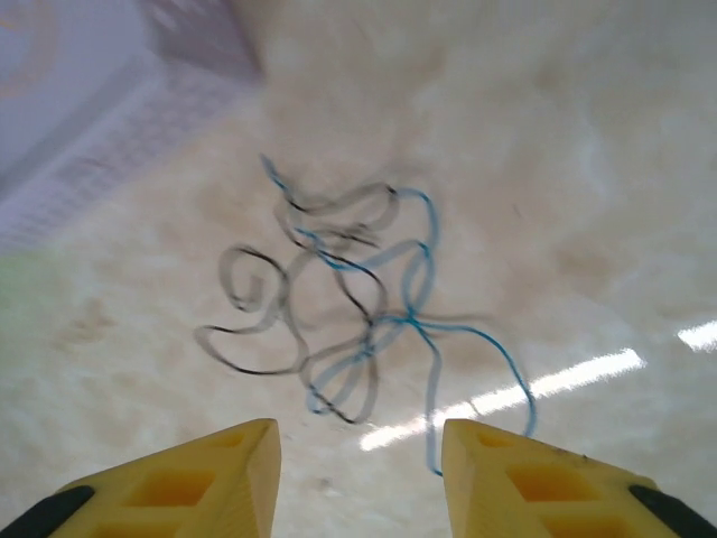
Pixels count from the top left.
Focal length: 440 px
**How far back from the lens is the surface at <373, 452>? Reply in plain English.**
The surface at <373, 452> has a depth from the camera of 26.2 centimetres.

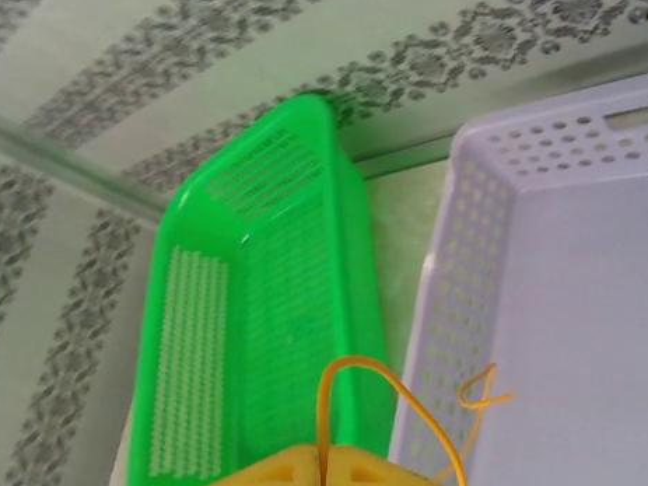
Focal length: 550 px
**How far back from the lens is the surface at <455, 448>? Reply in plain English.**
The surface at <455, 448> has a depth from the camera of 35.4 centimetres.

